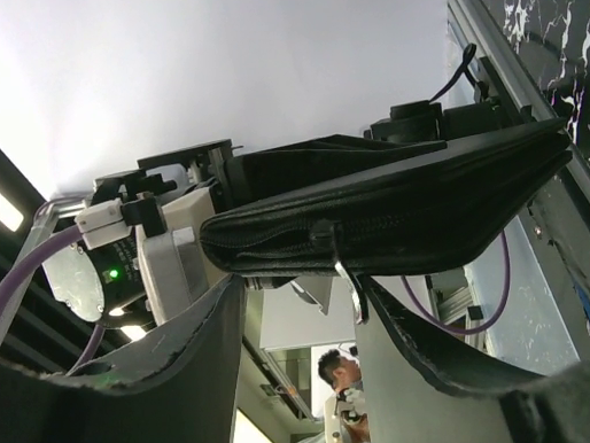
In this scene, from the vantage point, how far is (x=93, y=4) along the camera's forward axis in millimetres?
714

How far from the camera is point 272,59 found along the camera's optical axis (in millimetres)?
784

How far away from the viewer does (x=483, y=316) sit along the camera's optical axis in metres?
0.841

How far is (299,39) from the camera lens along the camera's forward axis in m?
0.756

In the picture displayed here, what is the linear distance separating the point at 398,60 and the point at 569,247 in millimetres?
504

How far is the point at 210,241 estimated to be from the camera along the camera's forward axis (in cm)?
17.9

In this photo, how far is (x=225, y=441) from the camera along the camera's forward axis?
103mm

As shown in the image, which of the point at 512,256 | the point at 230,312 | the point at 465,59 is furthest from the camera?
the point at 512,256

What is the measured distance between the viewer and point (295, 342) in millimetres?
2486

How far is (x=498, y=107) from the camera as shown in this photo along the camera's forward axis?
488 mm

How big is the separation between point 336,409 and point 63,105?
2.934 feet

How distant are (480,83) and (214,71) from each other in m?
0.466

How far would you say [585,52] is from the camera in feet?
1.020

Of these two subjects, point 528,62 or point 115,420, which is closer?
point 115,420

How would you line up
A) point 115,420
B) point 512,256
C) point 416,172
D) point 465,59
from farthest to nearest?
point 512,256 → point 465,59 → point 416,172 → point 115,420

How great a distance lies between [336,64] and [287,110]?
0.432ft

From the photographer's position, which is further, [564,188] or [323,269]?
[564,188]

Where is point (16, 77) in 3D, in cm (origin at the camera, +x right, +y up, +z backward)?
(-50.8, 26.3, -81.6)

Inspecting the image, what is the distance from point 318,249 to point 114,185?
0.234m

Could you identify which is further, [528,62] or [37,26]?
[37,26]

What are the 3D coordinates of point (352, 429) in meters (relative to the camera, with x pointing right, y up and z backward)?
(0.135, -0.484, -1.041)

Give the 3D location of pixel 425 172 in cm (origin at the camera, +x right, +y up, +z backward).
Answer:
(4.0, 1.5, -13.9)

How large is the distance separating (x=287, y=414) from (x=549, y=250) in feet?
15.887
